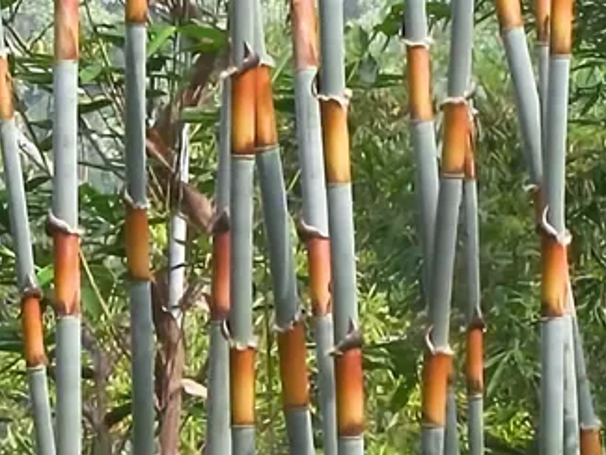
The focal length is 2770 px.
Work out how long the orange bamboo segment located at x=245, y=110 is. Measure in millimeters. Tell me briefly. The longest measurement of the orange bamboo segment located at x=245, y=110 is around 111 mm.
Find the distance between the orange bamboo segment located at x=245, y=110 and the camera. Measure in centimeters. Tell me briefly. The distance between the lens and the orange bamboo segment located at x=245, y=110 is 337.5 cm.
